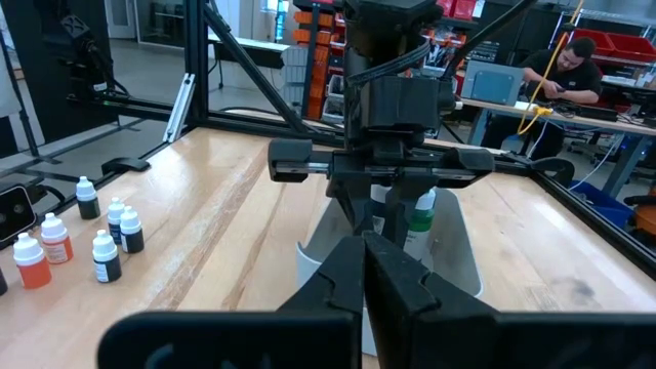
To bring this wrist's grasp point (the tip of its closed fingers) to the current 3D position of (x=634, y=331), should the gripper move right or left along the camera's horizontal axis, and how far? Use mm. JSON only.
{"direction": "right", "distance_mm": 22}

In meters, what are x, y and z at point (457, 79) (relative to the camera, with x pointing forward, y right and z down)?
(2.173, 0.836, -0.697)

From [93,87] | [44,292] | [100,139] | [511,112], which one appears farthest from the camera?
[100,139]

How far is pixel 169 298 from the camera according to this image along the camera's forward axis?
0.288 metres

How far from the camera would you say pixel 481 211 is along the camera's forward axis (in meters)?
0.531

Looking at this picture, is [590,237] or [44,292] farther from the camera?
[590,237]

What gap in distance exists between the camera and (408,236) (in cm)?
32.3

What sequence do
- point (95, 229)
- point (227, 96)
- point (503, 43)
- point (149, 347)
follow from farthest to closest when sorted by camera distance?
point (503, 43) > point (227, 96) > point (95, 229) > point (149, 347)

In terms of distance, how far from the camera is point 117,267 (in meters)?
0.296

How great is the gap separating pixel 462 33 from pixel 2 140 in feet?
9.492

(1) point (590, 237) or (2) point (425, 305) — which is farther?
(1) point (590, 237)

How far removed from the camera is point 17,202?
1.042 ft

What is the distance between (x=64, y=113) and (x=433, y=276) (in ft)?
9.964

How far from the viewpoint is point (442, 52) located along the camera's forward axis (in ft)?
6.836

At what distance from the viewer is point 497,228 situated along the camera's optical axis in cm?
48.9

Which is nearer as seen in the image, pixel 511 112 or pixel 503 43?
pixel 511 112

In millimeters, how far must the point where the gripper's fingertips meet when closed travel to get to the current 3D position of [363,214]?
150

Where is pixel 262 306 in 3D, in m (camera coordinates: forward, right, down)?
(0.295, -0.059, 0.107)

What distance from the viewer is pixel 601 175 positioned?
9.785 feet

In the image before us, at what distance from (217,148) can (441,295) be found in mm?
597

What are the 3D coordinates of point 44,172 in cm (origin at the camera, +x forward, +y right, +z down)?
(200.1, -172.8, -8.0)

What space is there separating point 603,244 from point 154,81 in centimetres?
384.7

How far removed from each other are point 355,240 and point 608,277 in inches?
18.75

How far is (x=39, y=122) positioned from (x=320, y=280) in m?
2.885

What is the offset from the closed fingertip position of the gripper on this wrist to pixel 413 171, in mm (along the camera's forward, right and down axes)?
(155, 56, -30)

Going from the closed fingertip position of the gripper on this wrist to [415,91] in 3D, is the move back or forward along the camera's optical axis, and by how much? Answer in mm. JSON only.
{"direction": "forward", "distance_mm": 114}

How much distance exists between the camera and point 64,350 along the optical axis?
0.234m
